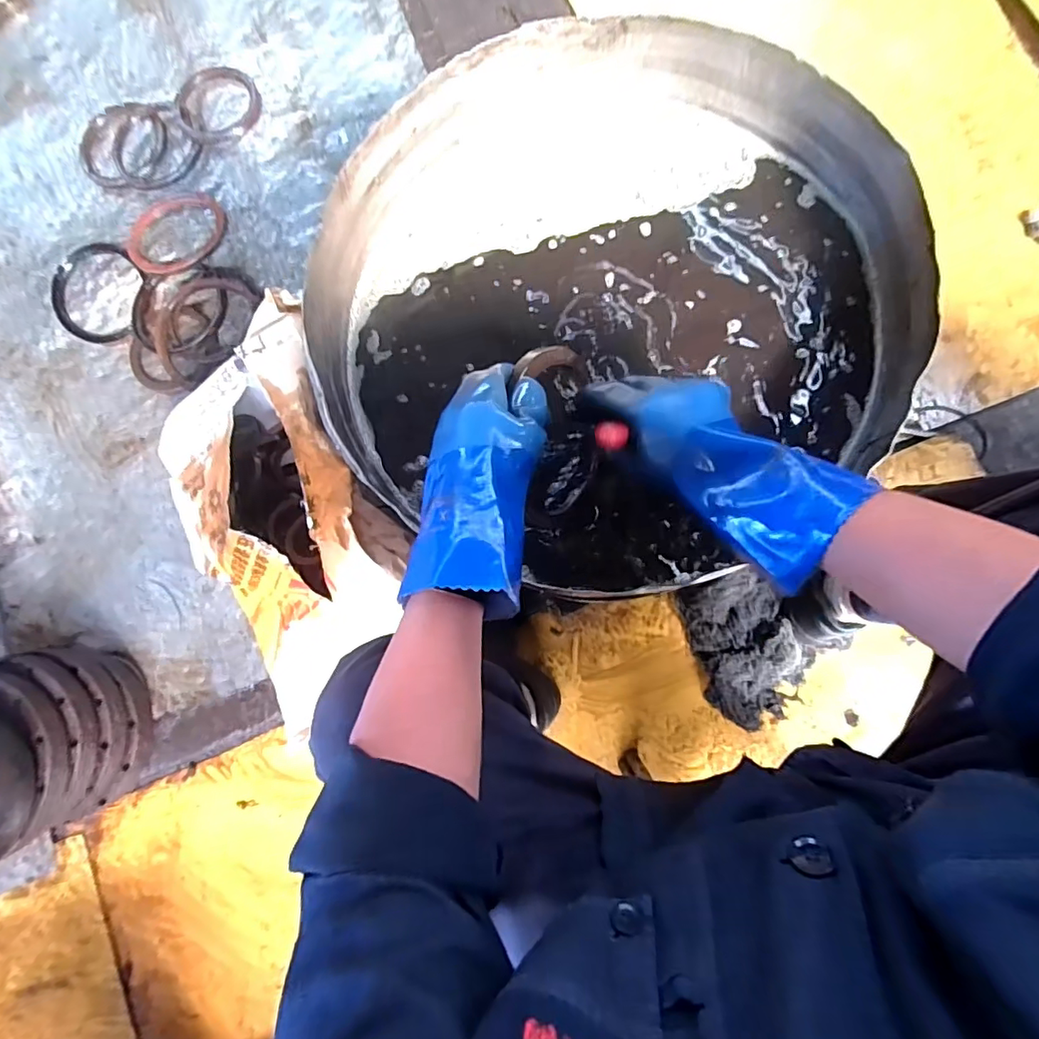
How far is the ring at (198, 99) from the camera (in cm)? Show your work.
Edge pixels: (175, 106), (262, 106)
True size ≈ 15.5 cm
Size in the image = 262 - 175 = 87 px
Focal length ≈ 530 px
Depth = focal length × true size / size in the image = 530 × 15.5 / 87 = 94.4 cm
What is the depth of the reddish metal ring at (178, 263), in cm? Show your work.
Edge pixels: (127, 237), (224, 237)
True size ≈ 16.7 cm
Size in the image = 224 - 127 = 97 px
Depth = focal length × true size / size in the image = 530 × 16.7 / 97 = 91.2 cm
